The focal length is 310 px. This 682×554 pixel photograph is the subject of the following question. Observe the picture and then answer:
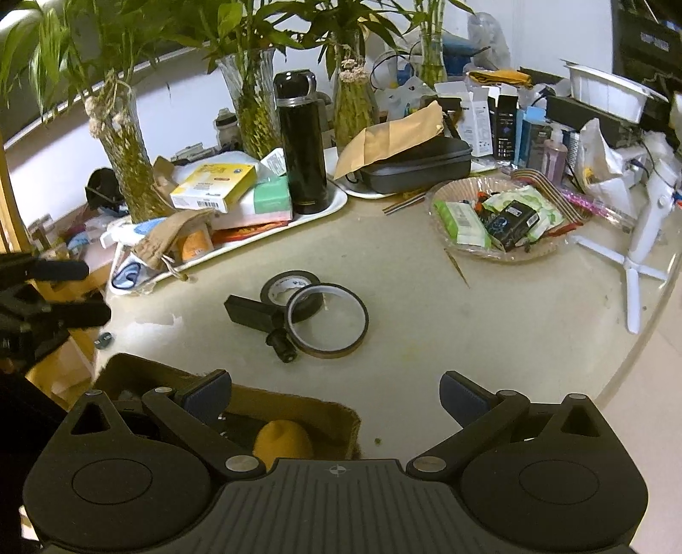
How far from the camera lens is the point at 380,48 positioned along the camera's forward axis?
37.01 inches

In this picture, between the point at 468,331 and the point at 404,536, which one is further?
the point at 468,331

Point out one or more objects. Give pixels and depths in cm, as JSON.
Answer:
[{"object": "open cardboard box", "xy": [298, 403], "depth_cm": 21.0}, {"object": "roll", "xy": [277, 279], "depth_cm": 39.1}]

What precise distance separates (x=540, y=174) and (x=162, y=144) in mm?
1102

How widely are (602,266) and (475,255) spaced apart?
8.73 inches

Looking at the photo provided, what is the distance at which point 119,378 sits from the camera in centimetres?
24.6

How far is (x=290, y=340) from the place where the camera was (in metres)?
0.324

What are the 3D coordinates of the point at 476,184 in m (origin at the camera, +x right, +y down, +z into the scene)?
(0.253, -0.202, 0.515)

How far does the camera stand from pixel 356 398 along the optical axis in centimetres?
28.5

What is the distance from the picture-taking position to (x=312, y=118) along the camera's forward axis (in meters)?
0.429

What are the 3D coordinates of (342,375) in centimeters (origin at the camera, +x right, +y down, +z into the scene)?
(0.5, 7.7, 30.4)

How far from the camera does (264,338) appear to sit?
13.77 inches

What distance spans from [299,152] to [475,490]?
1.628 feet

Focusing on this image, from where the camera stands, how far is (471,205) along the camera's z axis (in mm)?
492

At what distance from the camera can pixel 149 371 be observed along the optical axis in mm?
246

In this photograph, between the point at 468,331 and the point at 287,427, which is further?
the point at 468,331

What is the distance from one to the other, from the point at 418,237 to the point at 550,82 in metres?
1.114

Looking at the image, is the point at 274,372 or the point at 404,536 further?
the point at 274,372
